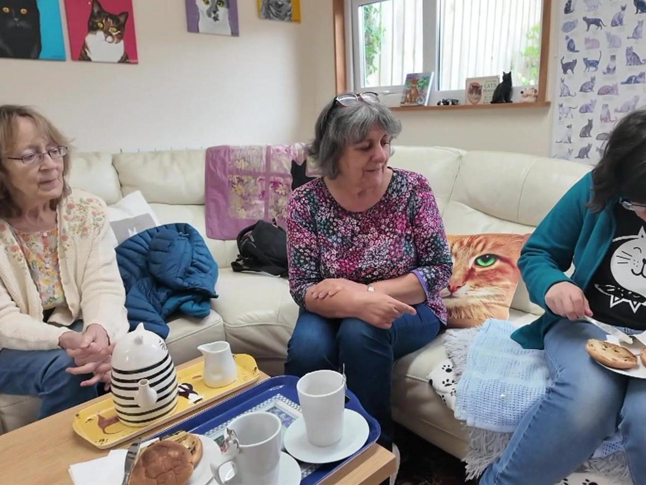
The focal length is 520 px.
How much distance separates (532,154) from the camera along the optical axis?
2.28m

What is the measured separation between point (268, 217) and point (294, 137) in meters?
1.05

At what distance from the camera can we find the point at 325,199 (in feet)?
4.90

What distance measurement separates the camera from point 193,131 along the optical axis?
2914mm

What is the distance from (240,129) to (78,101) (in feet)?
2.79

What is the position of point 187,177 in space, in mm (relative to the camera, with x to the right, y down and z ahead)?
(-637, -306, 2529)

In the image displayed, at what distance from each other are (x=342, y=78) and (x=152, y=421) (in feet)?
8.48

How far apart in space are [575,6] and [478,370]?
158 cm

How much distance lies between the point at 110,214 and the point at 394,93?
1697 millimetres

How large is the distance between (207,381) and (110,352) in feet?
1.12

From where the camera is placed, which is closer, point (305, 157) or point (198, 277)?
point (198, 277)

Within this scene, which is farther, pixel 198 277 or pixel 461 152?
pixel 461 152

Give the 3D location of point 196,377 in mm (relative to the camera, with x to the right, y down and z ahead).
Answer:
(-290, 311, 1232)

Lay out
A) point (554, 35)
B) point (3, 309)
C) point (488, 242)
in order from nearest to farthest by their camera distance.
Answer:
point (3, 309), point (488, 242), point (554, 35)

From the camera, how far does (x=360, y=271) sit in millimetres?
1469

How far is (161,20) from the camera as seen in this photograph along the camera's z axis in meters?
2.72

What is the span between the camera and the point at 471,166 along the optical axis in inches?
81.1

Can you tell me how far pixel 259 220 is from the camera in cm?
241

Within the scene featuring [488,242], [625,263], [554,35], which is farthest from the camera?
[554,35]

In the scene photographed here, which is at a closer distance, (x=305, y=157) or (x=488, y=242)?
(x=488, y=242)

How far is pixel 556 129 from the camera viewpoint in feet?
7.09

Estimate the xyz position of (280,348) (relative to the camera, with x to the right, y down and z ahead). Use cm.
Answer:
(-14, 36, 180)

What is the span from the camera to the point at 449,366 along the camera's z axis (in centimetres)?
137
